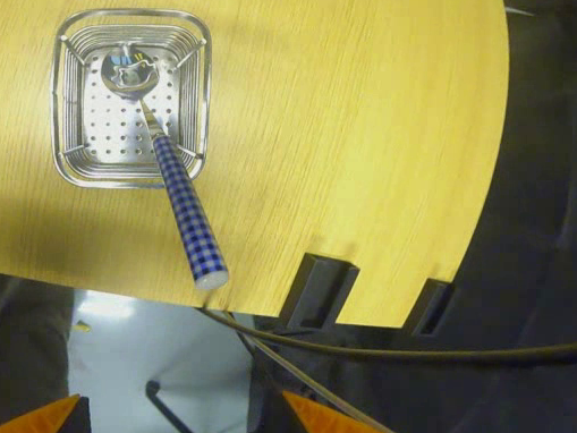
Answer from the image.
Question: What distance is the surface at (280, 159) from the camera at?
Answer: 12.3 inches

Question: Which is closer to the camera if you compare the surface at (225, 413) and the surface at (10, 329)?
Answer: the surface at (10, 329)

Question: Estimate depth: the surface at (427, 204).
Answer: 15.6 inches

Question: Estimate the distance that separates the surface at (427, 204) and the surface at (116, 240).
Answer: 12.6 inches

